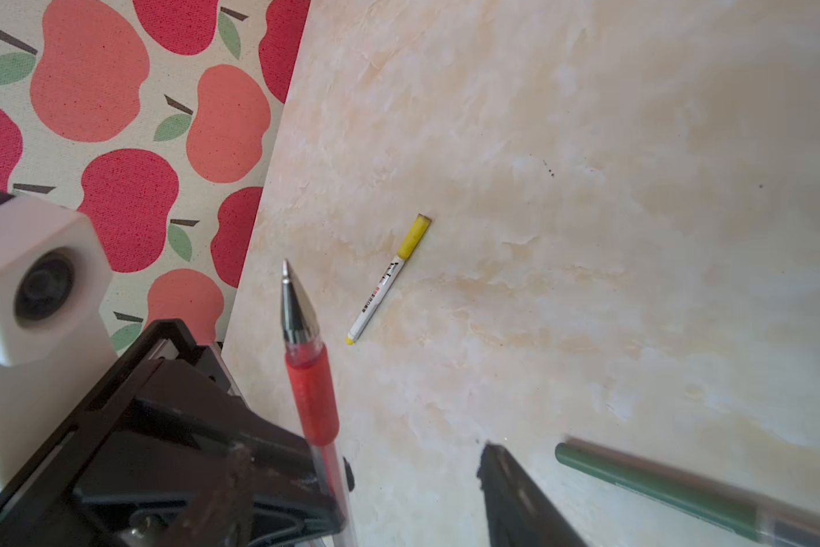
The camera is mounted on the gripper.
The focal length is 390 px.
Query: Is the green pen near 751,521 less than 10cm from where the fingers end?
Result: no
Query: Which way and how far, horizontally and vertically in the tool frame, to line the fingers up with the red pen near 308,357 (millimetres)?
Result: Go 12mm left and 26mm up.
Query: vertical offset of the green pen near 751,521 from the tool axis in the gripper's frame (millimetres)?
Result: It's 69mm down.
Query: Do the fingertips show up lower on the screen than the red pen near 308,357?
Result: Yes.
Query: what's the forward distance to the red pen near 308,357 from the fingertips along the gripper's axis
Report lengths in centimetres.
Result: 0.7cm ahead.
